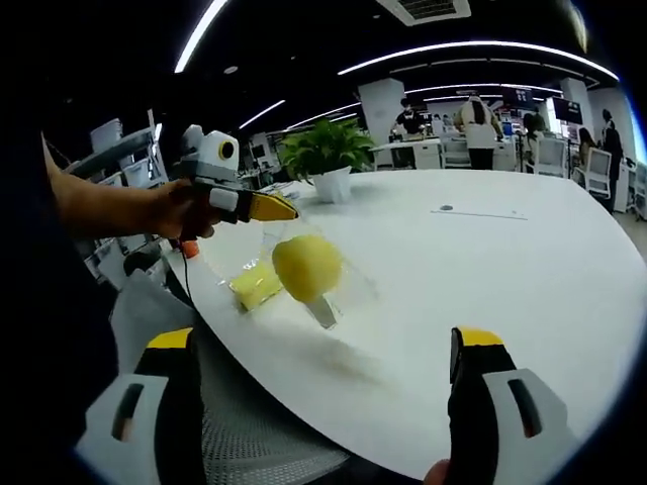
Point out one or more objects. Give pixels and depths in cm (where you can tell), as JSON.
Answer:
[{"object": "clear plastic wrap", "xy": [326, 306]}, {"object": "small round port", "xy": [445, 209], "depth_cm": 54.9}, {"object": "mesh chair", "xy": [253, 445]}, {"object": "paler yellow block", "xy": [256, 287], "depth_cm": 37.2}, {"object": "yellow silicone ball", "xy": [306, 268], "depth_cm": 21.2}, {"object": "white table", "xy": [485, 263], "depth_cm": 30.1}]

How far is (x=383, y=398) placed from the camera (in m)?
0.169

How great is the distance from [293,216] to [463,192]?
2.279 feet

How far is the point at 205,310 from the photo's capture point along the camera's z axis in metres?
0.392

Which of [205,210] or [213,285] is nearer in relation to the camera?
[205,210]

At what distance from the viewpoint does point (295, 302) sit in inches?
14.15

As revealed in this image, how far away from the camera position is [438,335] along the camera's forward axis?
21.9cm

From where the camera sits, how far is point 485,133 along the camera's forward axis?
5.959ft

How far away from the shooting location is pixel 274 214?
0.715ft

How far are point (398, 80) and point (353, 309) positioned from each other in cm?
621.8

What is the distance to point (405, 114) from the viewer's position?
11.688 feet

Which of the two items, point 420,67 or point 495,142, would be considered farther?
point 420,67

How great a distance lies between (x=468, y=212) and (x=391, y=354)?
47.1 centimetres

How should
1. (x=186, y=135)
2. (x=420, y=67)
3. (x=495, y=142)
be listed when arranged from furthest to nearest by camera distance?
(x=420, y=67)
(x=495, y=142)
(x=186, y=135)

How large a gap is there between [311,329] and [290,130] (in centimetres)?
634.1

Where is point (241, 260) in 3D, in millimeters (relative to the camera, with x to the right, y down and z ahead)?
(-247, 62, 590)

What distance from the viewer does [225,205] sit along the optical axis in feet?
0.691

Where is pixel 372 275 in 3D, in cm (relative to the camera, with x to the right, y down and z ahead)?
(8.5, 6.6, 37.7)
